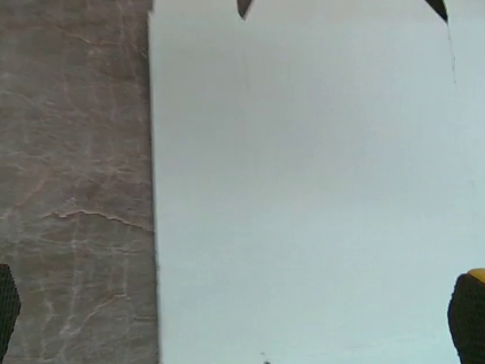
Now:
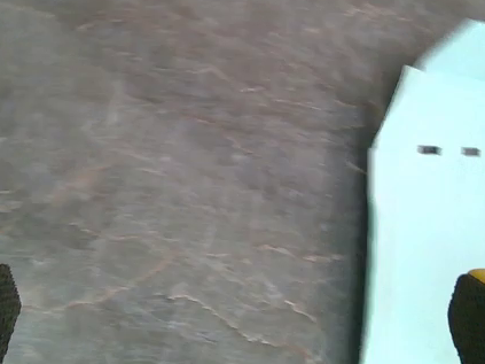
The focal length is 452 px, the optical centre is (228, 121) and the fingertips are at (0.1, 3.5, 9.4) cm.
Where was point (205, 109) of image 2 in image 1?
[36, 15]
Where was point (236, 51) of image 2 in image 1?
out of view
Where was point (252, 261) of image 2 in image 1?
[151, 155]
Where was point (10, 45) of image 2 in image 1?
out of view
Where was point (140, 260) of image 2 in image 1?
[11, 184]
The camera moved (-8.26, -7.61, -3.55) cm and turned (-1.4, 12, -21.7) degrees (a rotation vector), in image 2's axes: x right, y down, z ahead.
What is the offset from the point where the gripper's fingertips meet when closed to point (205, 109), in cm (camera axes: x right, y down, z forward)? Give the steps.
Same point in image 1: (36, 15)
Lens distortion: small
Without the rotation = (36, 15) rotated by (1.4, -12, 21.7) degrees = (-24, -99)
Disparity in x = -24 - 205 = -229 px
Pixels from centre = -24 - 228 = -252 px
Depth = (focal length * move right - pixels from centre * move ahead) / disparity = (452 * (-8.26) - (-252) * (-3.55)) / (-229) = (-3733.52 - 894.6) / (-229) = -4628.12 / (-229) = 20.2 cm
Right of the camera = (x - centre x) * depth / focal length = (205 - 228) * 20.2 / 452 = -1.0 cm
Down from the camera = (y - centre y) * depth / focal length = (109 - 121) * 20.2 / 452 = -0.5 cm
Offset = (right, down, depth) - fingertips = (-1.0, -0.5, 20.2) - (0.1, 3.5, 9.4) = (-1.1, -4.0, 10.8) cm
Between the fingers? no
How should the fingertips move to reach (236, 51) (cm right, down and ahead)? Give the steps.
Same point in image 1: out of view, so can't triangulate
Depth: about 21.0 cm
Right of the camera = (x - centre x) * depth / focal length = (236 - 228) * 21.0 / 452 = 0.4 cm
Down from the camera = (y - centre y) * depth / focal length = (51 - 121) * 21.0 / 452 = -3.3 cm
Offset = (right, down, depth) - fingertips = (0.4, -3.3, 21.0) - (0.1, 3.5, 9.4) = (0.3, -6.8, 11.6) cm
Between the fingers? no
